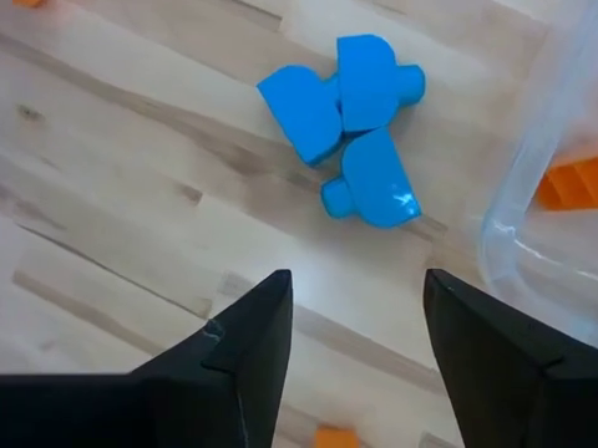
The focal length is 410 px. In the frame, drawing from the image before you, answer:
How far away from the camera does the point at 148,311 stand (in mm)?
323

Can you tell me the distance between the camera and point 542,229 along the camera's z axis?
0.28 metres

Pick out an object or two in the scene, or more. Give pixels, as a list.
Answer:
- clear bin (556, 249)

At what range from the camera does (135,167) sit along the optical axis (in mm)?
322

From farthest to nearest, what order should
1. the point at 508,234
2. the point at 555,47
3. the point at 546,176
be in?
the point at 555,47 → the point at 546,176 → the point at 508,234

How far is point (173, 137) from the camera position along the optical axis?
0.32m

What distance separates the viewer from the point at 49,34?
0.33 meters

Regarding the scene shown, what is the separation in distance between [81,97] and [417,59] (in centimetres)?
26.0

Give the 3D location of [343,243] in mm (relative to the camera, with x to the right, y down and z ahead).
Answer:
(34, 14, 301)

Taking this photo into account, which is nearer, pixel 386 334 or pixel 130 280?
pixel 386 334

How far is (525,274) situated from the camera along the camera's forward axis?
0.930 ft

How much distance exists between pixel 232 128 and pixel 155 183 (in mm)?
73

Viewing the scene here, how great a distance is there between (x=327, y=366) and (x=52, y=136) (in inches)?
10.95

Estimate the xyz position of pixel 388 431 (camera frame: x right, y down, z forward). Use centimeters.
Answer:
(6.7, 15.5, 29.9)

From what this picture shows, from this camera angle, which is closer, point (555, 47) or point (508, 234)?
point (508, 234)

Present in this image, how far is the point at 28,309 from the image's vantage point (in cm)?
33.6

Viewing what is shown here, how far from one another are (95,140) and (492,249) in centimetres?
30.1

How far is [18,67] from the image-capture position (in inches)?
13.16
